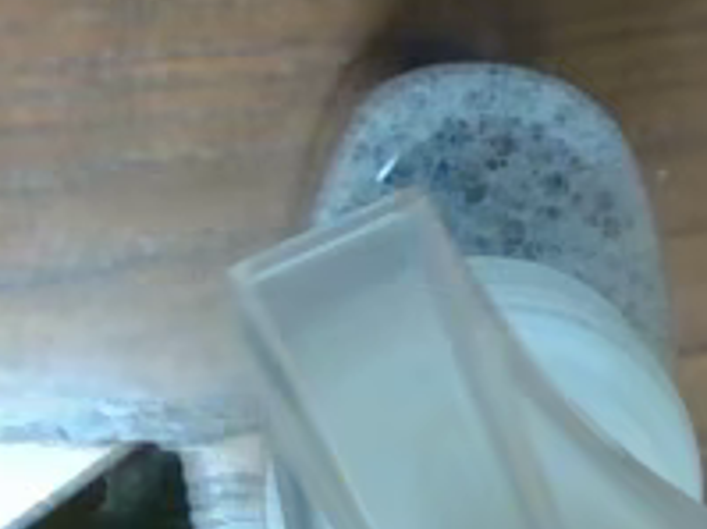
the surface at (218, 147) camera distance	8.9 in
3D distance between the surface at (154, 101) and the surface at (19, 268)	1.6 in
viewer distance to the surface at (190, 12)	8.7 in
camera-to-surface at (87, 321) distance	9.2 in
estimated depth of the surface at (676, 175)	9.0 in
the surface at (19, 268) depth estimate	9.2 in
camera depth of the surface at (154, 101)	8.9 in
